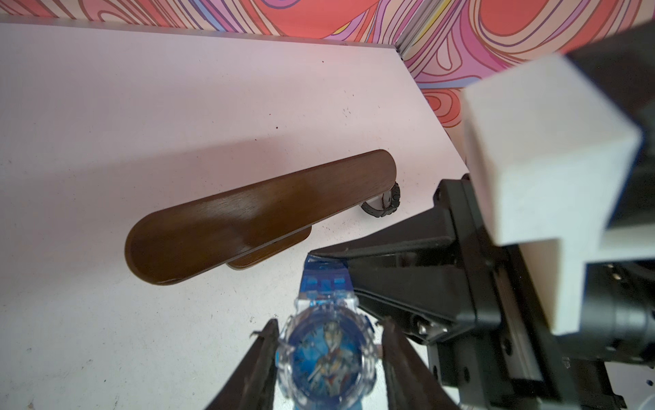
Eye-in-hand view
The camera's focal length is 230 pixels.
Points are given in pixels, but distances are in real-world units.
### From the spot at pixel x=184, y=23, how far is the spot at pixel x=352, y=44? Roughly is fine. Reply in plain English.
Roughly 412 mm in a straight line.

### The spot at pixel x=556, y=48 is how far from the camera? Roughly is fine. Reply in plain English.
483 mm from the camera.

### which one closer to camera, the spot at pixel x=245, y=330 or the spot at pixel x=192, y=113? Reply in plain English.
That's the spot at pixel x=245, y=330.

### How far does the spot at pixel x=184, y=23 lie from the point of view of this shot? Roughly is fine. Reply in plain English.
That's 411 mm.

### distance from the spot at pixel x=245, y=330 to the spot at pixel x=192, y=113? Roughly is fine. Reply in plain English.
~299 mm

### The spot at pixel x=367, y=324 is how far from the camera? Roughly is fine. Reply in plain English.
Maybe 88 mm.

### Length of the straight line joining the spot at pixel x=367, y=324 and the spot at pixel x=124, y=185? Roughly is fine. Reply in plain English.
~328 mm

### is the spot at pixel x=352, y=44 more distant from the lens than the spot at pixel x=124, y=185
Yes

